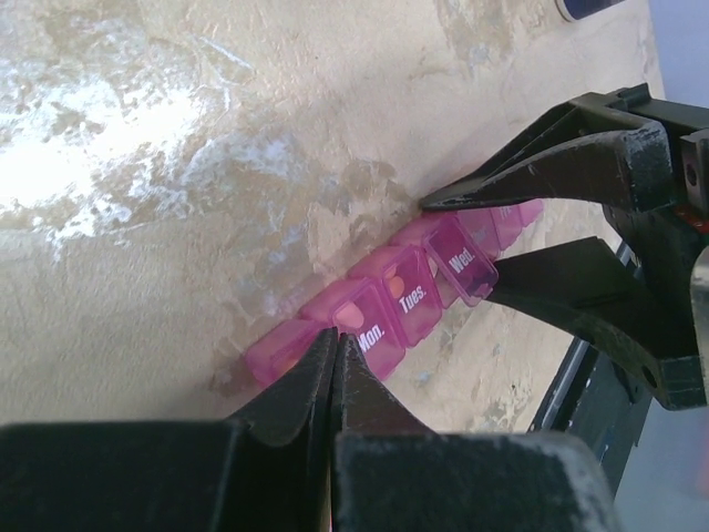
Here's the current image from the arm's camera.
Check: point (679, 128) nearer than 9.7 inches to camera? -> Yes
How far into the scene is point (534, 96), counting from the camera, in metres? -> 0.30
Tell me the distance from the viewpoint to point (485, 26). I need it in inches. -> 10
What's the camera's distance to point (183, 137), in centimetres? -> 14
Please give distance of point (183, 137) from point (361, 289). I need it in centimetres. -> 8
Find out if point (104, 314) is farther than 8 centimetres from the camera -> Yes
